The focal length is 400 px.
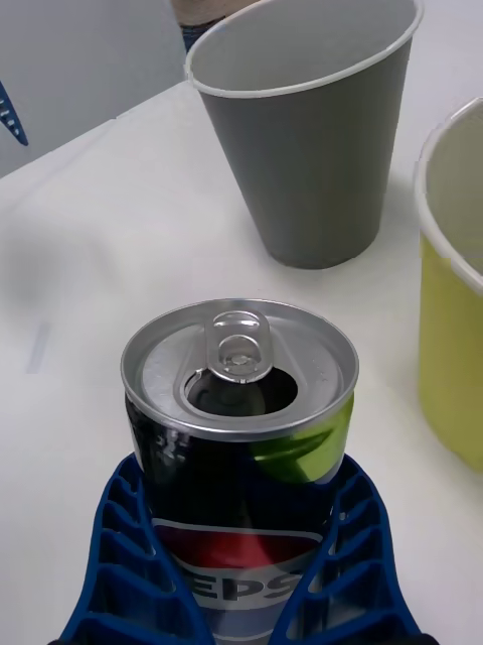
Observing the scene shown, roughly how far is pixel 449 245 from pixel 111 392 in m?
0.371

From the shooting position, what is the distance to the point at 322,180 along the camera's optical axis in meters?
0.369

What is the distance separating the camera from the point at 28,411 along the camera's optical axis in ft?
1.463

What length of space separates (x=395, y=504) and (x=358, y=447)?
0.053 meters

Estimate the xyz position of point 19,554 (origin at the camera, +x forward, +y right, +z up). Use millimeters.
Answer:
(355, -198, -208)

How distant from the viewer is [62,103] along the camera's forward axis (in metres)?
0.936

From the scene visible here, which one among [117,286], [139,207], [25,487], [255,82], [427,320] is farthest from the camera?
[139,207]

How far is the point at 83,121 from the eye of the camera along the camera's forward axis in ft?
3.226

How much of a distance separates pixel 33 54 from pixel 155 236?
2.029 ft

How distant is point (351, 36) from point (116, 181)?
45.4 cm

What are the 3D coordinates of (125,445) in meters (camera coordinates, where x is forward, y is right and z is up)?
(0.398, -0.113, -0.121)

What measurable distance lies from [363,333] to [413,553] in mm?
204

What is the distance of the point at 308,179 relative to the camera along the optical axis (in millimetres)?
367

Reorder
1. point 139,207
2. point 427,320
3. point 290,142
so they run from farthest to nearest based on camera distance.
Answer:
point 139,207, point 290,142, point 427,320

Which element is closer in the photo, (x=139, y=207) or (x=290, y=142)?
(x=290, y=142)

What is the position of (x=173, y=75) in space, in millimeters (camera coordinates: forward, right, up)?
(1019, -166, 651)

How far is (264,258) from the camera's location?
0.513 m

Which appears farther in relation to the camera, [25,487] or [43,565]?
[25,487]

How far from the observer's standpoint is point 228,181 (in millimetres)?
628

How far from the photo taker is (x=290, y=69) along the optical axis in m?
0.435

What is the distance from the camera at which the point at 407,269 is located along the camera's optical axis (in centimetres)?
44.8

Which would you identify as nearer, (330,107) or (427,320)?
(427,320)

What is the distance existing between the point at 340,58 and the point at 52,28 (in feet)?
2.464
